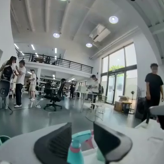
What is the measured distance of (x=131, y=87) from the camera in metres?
2.943

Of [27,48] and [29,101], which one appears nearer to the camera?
[29,101]

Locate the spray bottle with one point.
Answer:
(76, 159)

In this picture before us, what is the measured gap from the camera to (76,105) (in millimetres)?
2977

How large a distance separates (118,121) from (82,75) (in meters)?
5.026

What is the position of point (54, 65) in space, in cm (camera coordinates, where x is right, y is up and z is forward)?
(-245.4, 156.6, 545.8)

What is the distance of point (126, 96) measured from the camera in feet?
10.097

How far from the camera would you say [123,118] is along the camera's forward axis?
1807 mm

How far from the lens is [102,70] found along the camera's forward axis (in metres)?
5.910

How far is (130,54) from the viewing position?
352.8 centimetres

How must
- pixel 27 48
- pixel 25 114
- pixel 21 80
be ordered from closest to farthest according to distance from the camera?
pixel 25 114 → pixel 21 80 → pixel 27 48

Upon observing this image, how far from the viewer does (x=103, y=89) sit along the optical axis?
5185 millimetres

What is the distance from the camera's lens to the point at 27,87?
5.899m

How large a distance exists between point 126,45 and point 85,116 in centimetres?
521.5

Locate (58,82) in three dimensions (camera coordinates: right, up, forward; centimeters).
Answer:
(-215.2, 2.8, 571.7)

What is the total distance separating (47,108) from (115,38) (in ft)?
19.848

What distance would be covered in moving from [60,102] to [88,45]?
485.0cm

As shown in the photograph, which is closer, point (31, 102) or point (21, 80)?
point (21, 80)
